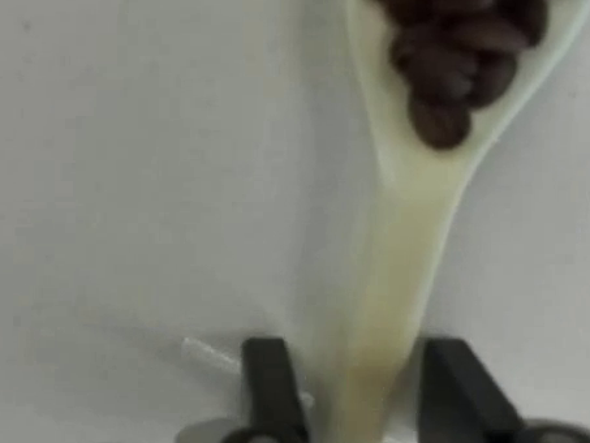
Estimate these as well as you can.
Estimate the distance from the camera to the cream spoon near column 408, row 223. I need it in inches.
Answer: 6.2
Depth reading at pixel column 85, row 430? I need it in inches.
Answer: 7.0
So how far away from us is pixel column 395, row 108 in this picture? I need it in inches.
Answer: 5.8
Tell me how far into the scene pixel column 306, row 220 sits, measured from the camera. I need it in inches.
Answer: 6.4
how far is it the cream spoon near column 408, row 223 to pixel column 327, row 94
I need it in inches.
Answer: 1.0
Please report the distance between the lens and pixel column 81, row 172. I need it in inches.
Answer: 6.2
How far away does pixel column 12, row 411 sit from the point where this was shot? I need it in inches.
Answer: 6.9
